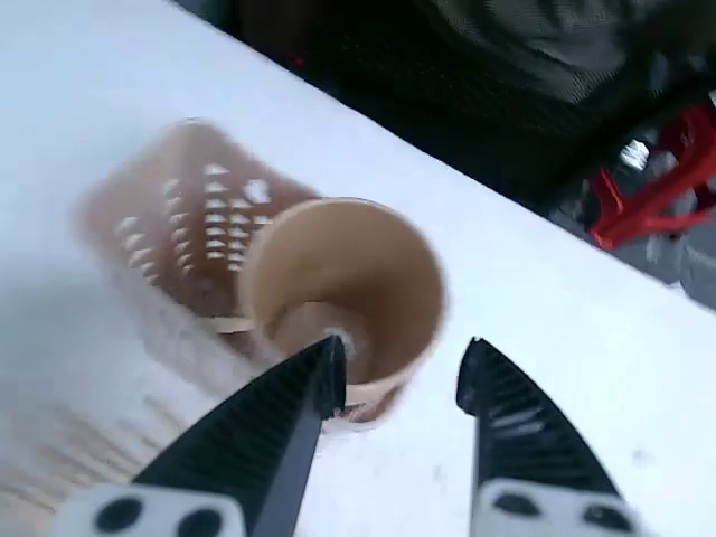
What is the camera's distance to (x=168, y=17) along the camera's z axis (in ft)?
1.47

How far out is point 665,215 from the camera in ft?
4.63

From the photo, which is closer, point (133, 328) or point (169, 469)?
point (169, 469)

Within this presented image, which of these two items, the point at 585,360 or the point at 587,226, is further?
the point at 587,226

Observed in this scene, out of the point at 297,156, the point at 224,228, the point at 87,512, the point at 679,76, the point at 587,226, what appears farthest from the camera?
the point at 587,226

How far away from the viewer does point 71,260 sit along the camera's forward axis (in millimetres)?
347

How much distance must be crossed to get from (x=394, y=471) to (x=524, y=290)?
0.591 feet

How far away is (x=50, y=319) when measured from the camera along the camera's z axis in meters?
0.33

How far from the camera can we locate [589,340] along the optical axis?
0.41 m

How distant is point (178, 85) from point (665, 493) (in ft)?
1.62

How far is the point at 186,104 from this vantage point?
0.42 meters

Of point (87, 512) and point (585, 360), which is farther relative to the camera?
point (585, 360)

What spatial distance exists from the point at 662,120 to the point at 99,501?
0.76 metres

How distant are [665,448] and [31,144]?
0.52 m

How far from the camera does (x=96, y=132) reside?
0.39 m

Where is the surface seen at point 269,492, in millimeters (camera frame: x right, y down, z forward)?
(-16, 36, 82)

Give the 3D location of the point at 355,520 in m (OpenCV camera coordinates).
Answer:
(-0.009, 0.158, 0.318)

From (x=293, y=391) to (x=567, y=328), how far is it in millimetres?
349

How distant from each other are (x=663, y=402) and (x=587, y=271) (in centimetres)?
11.9

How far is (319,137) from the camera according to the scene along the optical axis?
1.422 feet

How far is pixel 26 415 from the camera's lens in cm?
30.4

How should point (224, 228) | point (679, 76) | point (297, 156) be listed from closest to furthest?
point (224, 228) → point (297, 156) → point (679, 76)

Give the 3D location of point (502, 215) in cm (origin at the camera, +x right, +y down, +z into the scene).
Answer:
(11.7, -4.7, 44.4)
